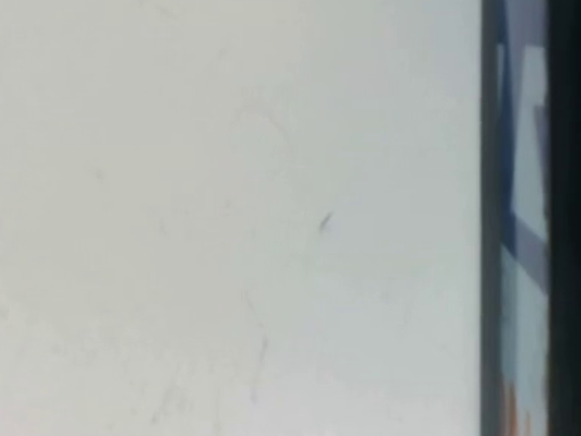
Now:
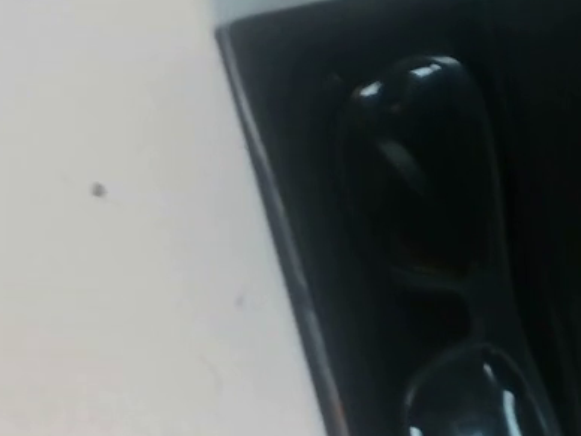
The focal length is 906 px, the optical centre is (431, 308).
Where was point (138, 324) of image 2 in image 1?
[158, 218]
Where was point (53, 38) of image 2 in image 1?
out of view
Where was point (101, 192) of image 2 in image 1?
out of view
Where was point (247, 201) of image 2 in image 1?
[378, 63]
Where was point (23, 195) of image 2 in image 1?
out of view
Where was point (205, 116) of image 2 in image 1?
out of view
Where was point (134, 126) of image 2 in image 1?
out of view
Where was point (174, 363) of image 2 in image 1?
[201, 292]
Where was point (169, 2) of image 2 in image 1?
out of view
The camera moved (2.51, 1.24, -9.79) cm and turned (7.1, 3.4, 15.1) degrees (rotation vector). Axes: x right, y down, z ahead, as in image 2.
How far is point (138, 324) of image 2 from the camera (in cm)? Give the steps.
Same point in image 1: (158, 218)
Lens distortion: small
With the camera's turn undone = (158, 218) rotated by (-7.1, -3.4, -15.1) degrees = (99, 411)
Parallax in y = 411 - 324 = 87 px
Pixels from centre = 411 - 308 = 103 px
Depth = (focal length * move down - pixels from centre * move ahead) / parallax = (906 * 1.24 - 103 * (-9.79)) / 87 = (1123.44 - (-1008.37)) / 87 = 2131.81 / 87 = 24.5 cm
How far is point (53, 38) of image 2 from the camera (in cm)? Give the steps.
Same point in image 1: out of view, so can't triangulate
Depth by eye ≈ 23.2 cm
